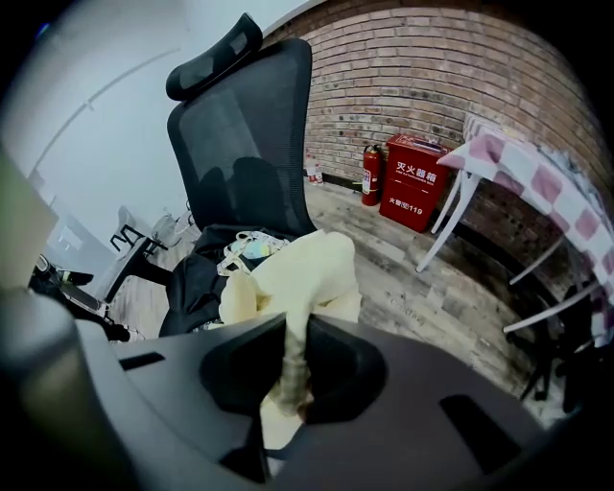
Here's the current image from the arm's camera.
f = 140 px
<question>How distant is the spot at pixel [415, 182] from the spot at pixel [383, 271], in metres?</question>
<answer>0.511 metres</answer>
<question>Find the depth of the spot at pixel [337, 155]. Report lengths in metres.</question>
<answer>1.069 metres</answer>
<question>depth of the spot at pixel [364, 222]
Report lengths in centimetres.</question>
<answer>95.3 centimetres</answer>
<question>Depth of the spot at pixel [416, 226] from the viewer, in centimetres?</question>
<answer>77.6 centimetres</answer>
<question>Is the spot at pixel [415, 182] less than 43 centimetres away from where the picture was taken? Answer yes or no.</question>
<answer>no</answer>
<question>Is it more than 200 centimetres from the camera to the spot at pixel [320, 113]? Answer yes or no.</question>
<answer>no</answer>
